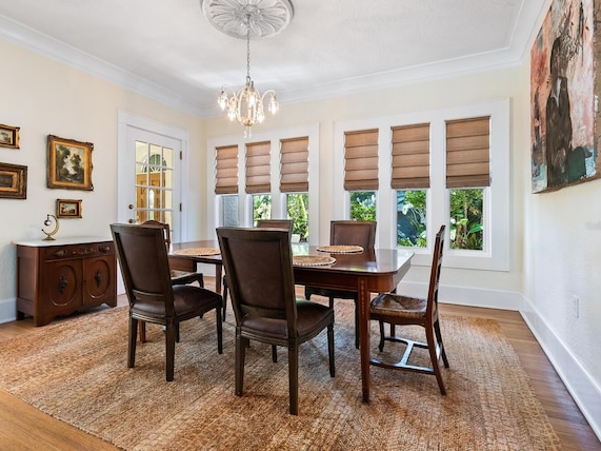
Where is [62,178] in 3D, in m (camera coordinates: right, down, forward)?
(-2.50, -0.49, 3.47)

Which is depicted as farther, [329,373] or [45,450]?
[329,373]

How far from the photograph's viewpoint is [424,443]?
1508 mm

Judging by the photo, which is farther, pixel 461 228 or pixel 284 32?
pixel 461 228

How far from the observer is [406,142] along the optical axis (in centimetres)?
412

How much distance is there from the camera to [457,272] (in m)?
3.90

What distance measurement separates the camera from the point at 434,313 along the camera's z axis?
2.11m

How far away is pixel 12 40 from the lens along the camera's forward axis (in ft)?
10.0

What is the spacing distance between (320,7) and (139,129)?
278cm

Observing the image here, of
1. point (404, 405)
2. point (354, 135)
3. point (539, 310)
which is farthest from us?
point (354, 135)

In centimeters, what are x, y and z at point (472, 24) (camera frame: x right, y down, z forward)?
(155, -181, 309)

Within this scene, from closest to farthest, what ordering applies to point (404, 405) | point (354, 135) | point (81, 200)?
point (404, 405), point (81, 200), point (354, 135)

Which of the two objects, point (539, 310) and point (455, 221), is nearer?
point (539, 310)

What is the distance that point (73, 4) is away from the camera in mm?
2725

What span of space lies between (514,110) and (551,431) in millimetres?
3184

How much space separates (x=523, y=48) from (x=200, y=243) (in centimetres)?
369

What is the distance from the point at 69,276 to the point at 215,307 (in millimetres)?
1779

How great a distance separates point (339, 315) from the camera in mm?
3387

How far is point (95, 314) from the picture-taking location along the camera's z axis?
3.32 meters

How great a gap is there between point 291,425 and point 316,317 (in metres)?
0.56

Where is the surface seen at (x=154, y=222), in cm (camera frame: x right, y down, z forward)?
(-147, -3, 334)

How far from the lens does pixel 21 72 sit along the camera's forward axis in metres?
3.14

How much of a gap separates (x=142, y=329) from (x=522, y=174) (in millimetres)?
3888
